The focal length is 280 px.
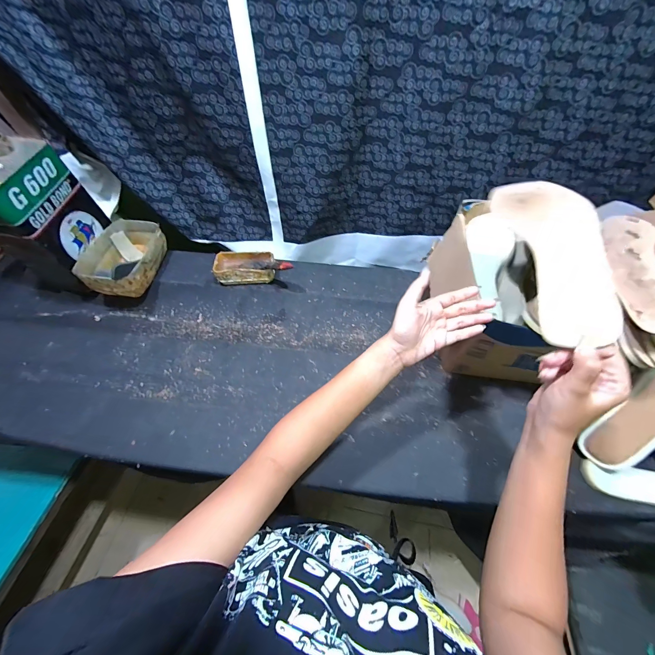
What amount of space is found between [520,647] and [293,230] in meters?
0.774

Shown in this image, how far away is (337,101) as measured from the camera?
1.781 ft

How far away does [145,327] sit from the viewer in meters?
0.610

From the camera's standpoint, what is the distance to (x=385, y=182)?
0.682 m

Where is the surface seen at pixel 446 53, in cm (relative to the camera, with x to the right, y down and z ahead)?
(20.5, -47.1, 49.0)

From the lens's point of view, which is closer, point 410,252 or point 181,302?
point 181,302

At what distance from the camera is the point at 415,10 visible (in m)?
0.460

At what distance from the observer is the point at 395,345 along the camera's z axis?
34.0cm

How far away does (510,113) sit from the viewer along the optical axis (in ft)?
1.789

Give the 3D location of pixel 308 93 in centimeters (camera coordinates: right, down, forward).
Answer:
(-3.6, -44.3, 53.9)

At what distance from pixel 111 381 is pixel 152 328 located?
131 mm

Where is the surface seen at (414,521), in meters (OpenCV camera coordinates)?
(0.341, 0.759, 1.111)

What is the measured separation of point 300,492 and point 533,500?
1.010 meters

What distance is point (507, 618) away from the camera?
27.4 cm

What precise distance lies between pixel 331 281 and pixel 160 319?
38.7 cm

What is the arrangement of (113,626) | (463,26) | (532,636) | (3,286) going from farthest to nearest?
(3,286) > (463,26) > (532,636) > (113,626)

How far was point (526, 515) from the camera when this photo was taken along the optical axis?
294mm

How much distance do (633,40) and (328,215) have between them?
58.1 cm

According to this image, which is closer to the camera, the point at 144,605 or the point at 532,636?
the point at 144,605

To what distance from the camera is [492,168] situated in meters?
0.630

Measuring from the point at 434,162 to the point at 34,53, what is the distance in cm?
78.8

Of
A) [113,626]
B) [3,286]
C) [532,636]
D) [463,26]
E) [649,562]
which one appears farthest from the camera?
[3,286]

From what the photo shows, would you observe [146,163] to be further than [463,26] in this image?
Yes
